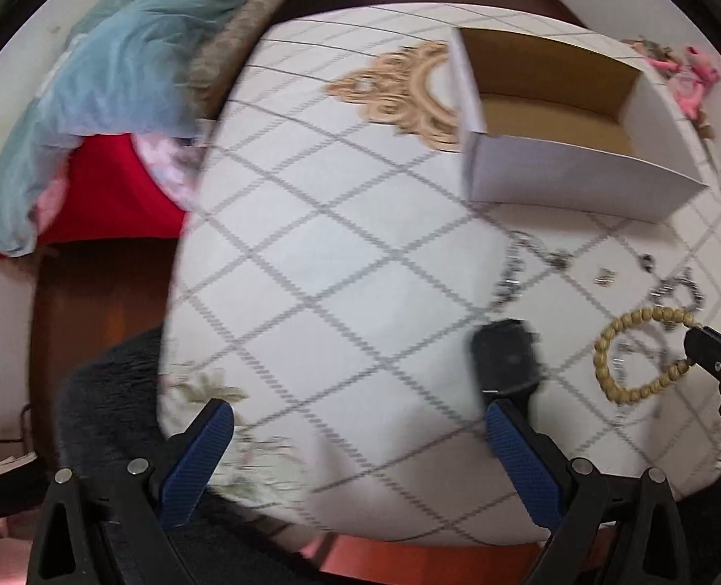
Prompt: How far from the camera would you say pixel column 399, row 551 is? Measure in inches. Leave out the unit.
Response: 20.7

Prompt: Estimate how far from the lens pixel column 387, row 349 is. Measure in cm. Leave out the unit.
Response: 18.3

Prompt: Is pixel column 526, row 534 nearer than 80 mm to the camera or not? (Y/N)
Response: N.

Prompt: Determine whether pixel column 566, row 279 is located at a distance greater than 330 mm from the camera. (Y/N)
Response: N.

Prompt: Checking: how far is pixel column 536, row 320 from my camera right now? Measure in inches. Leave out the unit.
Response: 6.6

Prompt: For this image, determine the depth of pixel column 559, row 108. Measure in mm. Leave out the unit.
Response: 194

